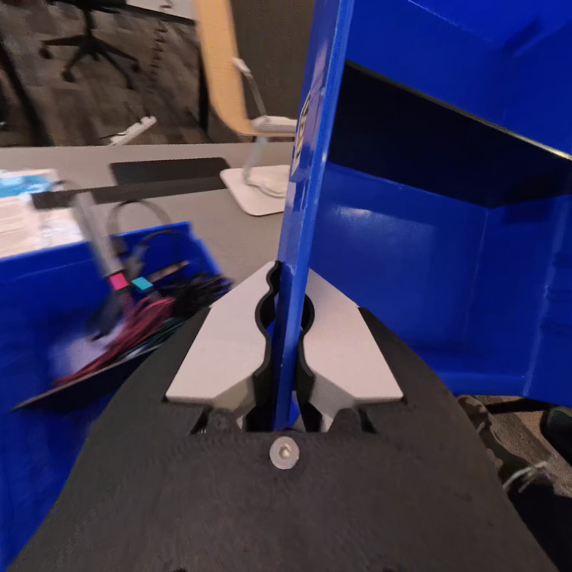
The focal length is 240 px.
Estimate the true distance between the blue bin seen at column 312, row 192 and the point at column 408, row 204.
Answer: 14.9 centimetres.
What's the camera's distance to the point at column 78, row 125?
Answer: 158.7 centimetres.
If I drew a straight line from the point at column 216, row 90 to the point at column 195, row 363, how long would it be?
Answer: 44.6 centimetres.
